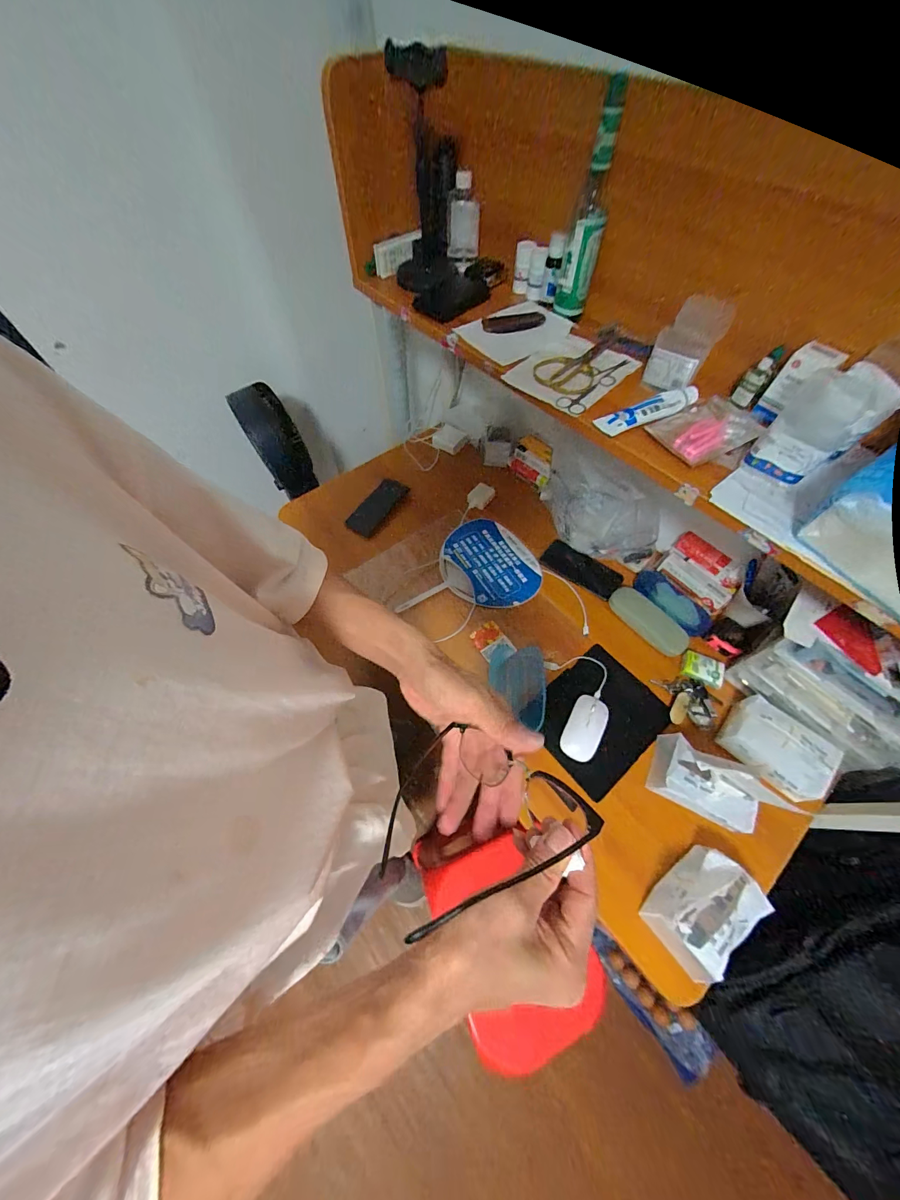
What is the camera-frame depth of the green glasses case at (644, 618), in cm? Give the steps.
Edges: (613, 592), (684, 652)
Real size across the line of sight ~ 17.8 cm
Size in the image = sqrt((684 - 613)**2 + (652 - 592)**2) = 93 px
Focal length ~ 380 px
Depth = focal length * real size / size in the image = 380 * 17.8 / 93 = 72.7 cm
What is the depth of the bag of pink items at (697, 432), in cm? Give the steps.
Edges: (645, 429), (763, 428)
Real size across the line of sight ~ 14.7 cm
Size in the image = sqrt((763 - 645)**2 + (429 - 428)**2) = 118 px
Depth = focal length * real size / size in the image = 380 * 14.7 / 118 = 47.3 cm
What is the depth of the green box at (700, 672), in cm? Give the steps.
Edges: (681, 659), (724, 679)
Real size across the line of sight ~ 8.5 cm
Size in the image = sqrt((724 - 681)**2 + (679 - 659)**2) = 47 px
Depth = focal length * real size / size in the image = 380 * 8.5 / 47 = 68.7 cm
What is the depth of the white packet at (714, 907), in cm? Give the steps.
Edges: (669, 953), (749, 873)
Real size across the line of sight ~ 15.0 cm
Size in the image = sqrt((749 - 669)**2 + (953 - 873)**2) = 113 px
Depth = focal length * real size / size in the image = 380 * 15.0 / 113 = 50.4 cm
